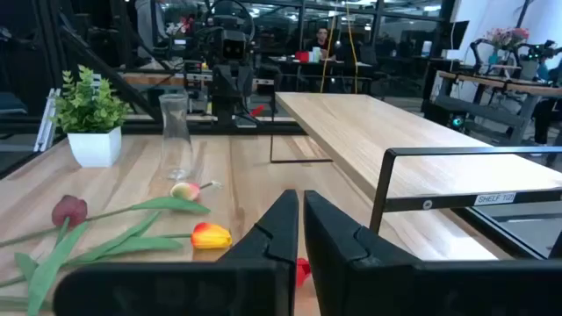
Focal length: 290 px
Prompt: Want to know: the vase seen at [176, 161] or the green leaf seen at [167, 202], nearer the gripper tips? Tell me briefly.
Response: The green leaf sits closer.

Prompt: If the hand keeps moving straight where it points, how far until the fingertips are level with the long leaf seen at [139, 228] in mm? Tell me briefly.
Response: Looks like 215 millimetres.

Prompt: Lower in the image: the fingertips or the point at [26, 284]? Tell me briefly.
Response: The point at [26, 284] is lower in the image.

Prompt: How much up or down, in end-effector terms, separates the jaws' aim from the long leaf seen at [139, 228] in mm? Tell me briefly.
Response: Looks like 162 millimetres down.

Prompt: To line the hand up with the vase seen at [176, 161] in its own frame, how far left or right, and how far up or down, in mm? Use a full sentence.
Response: It's 196 millimetres left and 134 millimetres down in the gripper's frame.

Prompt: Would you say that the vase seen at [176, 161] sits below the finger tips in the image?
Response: No.

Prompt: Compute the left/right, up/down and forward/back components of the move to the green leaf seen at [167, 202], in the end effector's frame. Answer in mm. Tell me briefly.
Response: You'd move 171 millimetres left, 150 millimetres down and 261 millimetres forward.

